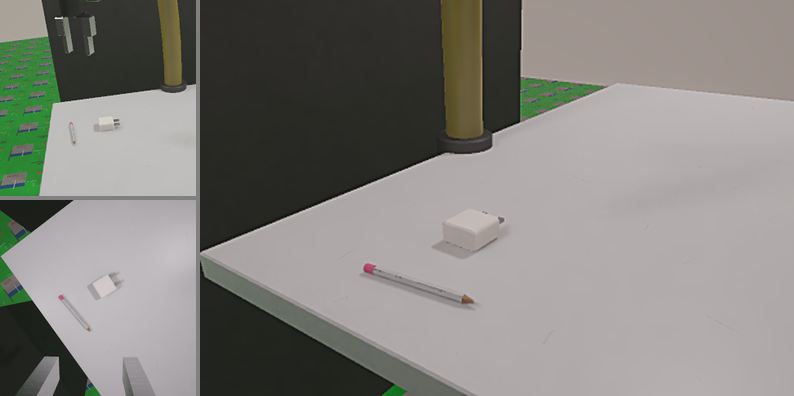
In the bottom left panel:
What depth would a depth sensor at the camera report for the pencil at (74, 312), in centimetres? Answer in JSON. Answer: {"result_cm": 34.5}
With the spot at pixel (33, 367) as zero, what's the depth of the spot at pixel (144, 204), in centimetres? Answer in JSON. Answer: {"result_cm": -35.8}
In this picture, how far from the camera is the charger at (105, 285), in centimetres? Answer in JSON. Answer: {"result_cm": 32.1}
